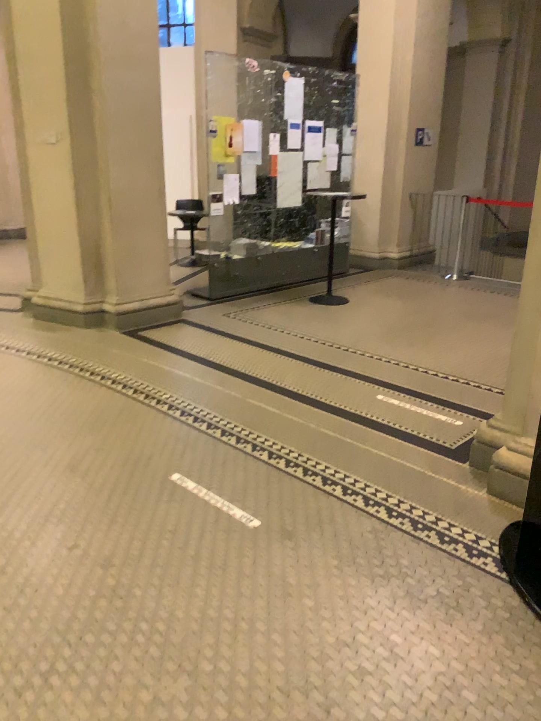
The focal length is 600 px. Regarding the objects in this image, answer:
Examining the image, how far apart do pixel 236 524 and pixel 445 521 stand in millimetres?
891

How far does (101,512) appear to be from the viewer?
260 centimetres

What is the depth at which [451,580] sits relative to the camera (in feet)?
7.27

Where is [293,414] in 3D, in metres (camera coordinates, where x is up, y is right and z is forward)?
(-0.37, 0.14, 3.65)

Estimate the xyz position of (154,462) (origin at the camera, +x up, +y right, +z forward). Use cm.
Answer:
(-56, -58, 306)

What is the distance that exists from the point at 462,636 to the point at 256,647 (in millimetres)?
674

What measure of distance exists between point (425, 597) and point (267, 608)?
0.56 meters

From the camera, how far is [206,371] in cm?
430

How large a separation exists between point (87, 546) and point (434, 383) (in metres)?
2.58

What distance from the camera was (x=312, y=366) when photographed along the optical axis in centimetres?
444

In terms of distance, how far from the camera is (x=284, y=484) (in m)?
2.86

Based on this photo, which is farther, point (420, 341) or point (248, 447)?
point (420, 341)

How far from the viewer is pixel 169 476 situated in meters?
2.92

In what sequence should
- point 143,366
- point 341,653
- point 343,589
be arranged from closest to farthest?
point 341,653, point 343,589, point 143,366

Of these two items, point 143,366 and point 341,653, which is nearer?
point 341,653

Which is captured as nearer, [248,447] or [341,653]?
[341,653]

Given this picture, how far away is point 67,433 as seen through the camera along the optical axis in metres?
3.32

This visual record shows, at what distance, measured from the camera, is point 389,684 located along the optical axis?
1780 millimetres

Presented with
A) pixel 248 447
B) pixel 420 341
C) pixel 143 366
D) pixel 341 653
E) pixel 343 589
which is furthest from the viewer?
pixel 420 341

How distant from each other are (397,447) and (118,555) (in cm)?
158

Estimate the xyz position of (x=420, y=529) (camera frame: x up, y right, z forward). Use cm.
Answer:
(-74, 63, 251)

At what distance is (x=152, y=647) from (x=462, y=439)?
6.69ft

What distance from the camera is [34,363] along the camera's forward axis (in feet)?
14.3
